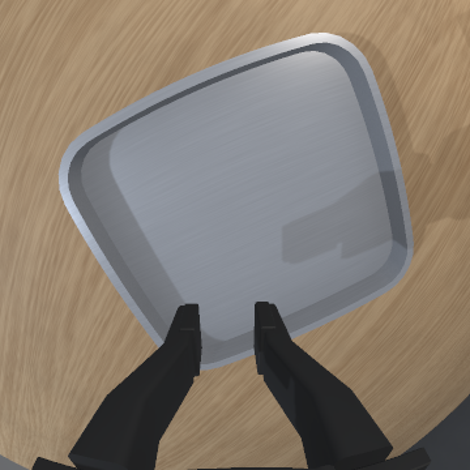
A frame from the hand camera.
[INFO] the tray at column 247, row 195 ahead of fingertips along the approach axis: 2 in.
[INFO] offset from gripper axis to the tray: 0 in to the right; 2 in up.
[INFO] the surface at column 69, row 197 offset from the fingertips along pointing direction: 1 in.
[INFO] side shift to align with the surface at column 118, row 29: 2 in to the left.
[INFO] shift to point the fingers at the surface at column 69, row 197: 3 in to the left; 2 in up.
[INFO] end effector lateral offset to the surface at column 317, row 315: 2 in to the right.
